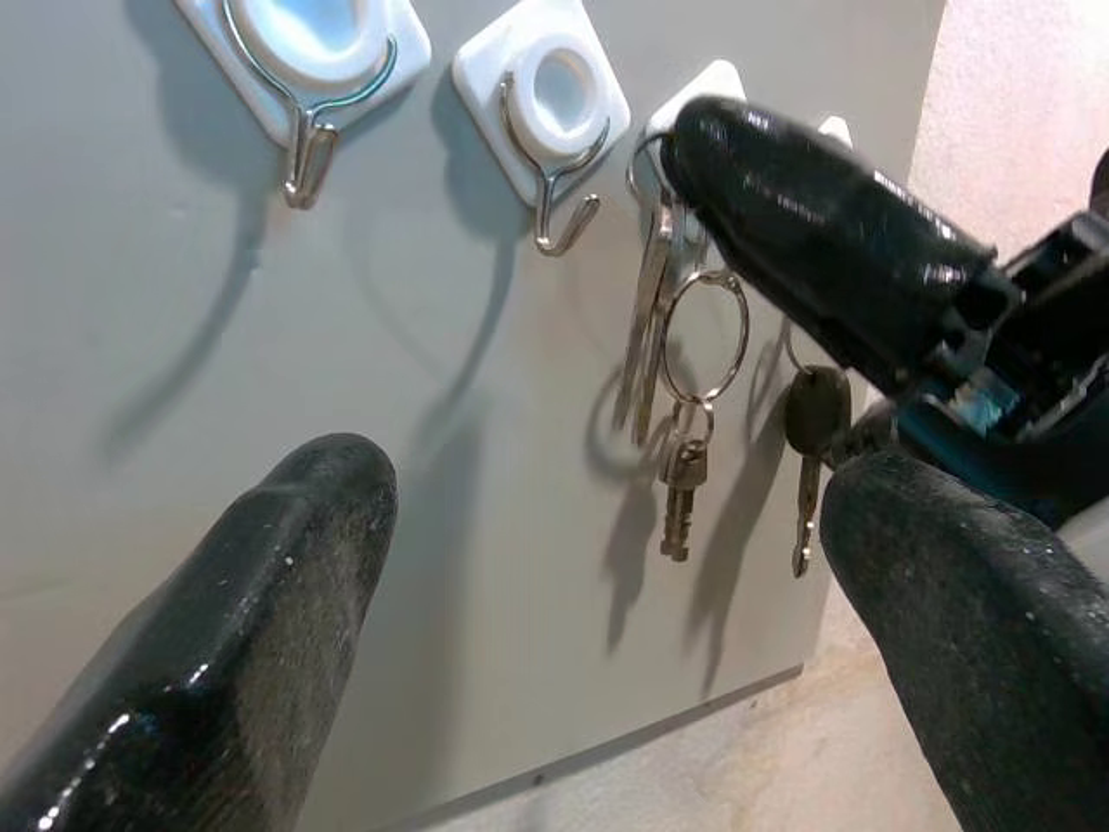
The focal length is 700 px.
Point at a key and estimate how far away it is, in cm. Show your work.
Pixel: (683, 472)
Endpoints: (667, 555), (690, 440)
Apparent size = sqrt((690 - 667)^2 + (555 - 440)^2) = 117 px
Actual size ≈ 3.9 cm
Distance = focal length * actual size / apparent size = 700 * 3.9 / 117 = 23.3 cm
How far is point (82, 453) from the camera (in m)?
0.132
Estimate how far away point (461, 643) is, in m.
0.196
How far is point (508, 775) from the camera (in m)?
0.219
